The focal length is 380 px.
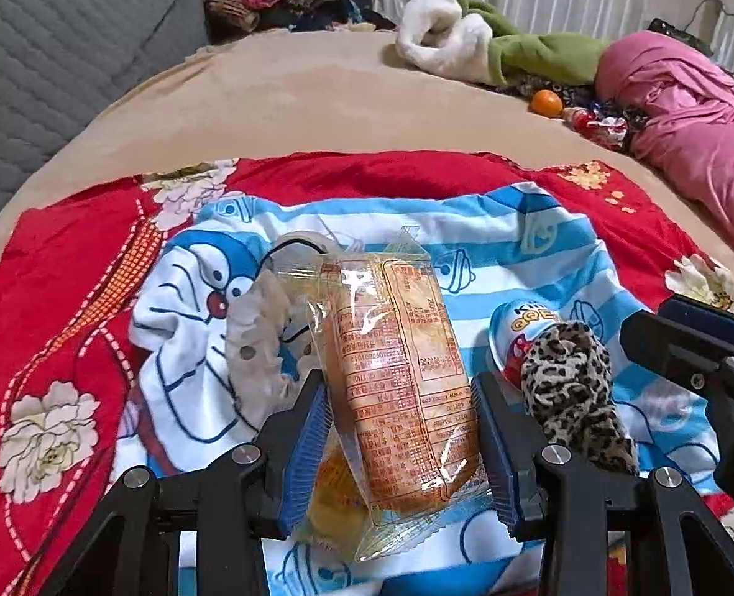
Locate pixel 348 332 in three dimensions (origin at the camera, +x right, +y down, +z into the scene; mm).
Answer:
(-5, 10, 107)

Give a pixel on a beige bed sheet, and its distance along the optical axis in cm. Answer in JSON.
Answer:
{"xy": [288, 104], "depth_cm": 56.2}

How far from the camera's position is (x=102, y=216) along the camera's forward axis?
1.070 feet

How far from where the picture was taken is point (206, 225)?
0.850ft

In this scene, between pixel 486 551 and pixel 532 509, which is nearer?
pixel 532 509

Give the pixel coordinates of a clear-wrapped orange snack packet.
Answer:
(399,353)

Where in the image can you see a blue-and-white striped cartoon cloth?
(350, 241)

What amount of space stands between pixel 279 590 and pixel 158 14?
51.97 inches

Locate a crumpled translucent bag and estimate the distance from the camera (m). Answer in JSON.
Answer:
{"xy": [253, 347], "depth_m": 0.189}

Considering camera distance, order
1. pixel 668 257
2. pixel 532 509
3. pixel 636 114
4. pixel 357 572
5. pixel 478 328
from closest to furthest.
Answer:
pixel 532 509, pixel 357 572, pixel 478 328, pixel 668 257, pixel 636 114

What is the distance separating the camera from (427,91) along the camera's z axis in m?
0.659

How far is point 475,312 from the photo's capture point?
0.265 metres

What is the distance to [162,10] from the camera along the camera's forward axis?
0.806 meters

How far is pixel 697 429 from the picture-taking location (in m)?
0.152

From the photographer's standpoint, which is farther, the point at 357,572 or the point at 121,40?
the point at 121,40

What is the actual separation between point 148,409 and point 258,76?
76.7 centimetres

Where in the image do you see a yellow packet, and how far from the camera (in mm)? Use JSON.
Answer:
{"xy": [337, 514], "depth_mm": 153}

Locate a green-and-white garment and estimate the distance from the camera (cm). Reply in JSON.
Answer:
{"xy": [474, 36], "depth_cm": 68.2}

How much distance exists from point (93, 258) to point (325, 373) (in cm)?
29.5

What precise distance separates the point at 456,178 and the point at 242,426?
0.877 feet

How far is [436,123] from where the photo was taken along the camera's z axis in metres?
0.534

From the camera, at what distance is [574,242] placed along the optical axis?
0.816ft

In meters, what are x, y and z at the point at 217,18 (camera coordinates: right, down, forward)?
(-0.623, -1.075, 1.128)
